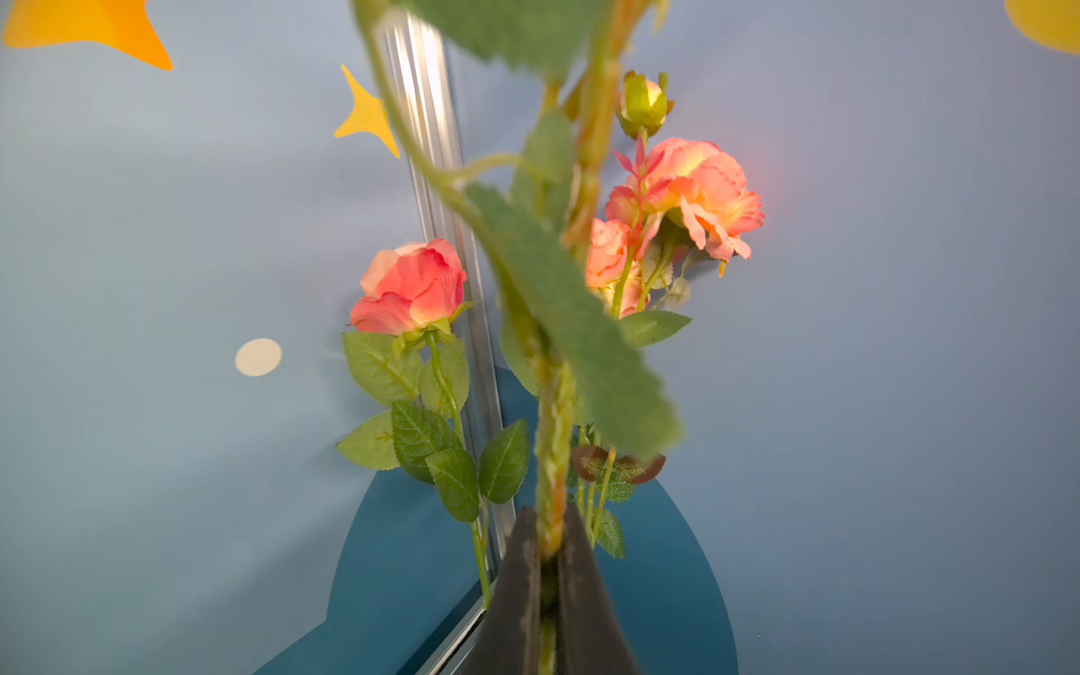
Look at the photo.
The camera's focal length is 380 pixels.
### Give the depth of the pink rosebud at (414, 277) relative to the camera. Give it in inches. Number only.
9.7

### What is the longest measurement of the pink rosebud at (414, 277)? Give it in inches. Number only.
2.9

